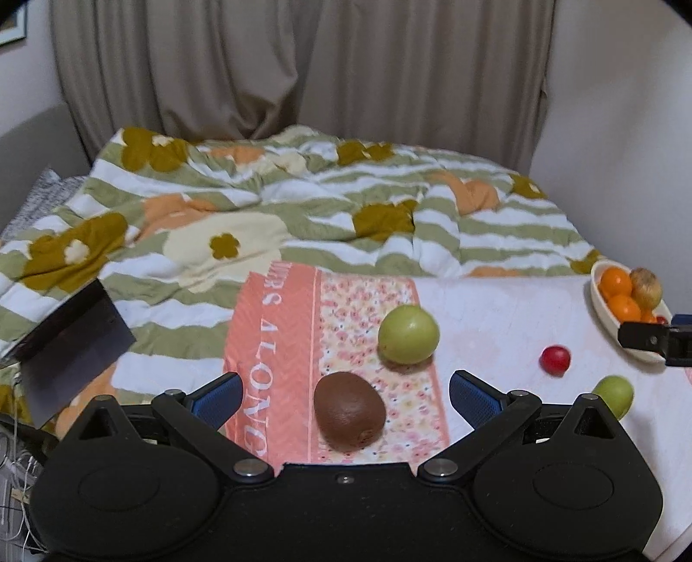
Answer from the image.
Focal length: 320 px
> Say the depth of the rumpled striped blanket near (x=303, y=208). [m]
0.788 meters
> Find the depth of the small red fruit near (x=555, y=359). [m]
0.278 meters
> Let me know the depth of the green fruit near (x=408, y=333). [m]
0.268 meters
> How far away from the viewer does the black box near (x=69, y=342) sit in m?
0.480 meters
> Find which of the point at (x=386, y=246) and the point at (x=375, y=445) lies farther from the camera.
the point at (x=386, y=246)
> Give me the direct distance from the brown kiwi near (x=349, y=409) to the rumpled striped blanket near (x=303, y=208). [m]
0.657 meters
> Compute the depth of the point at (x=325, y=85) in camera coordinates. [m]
1.085 meters
